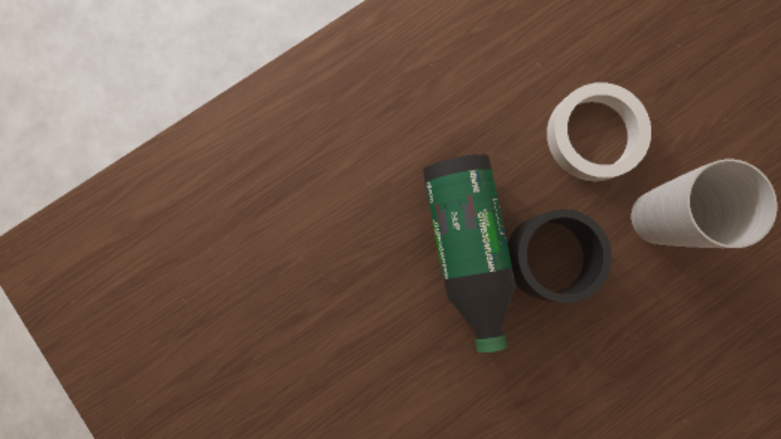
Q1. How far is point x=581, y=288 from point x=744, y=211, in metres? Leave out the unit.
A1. 0.161

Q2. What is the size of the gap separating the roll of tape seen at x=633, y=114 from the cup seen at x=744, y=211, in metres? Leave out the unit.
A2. 0.030

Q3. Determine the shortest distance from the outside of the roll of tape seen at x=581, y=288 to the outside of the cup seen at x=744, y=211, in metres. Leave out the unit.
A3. 0.047

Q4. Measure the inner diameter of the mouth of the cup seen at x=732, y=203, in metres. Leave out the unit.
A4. 0.074

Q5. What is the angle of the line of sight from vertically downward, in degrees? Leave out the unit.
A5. 7

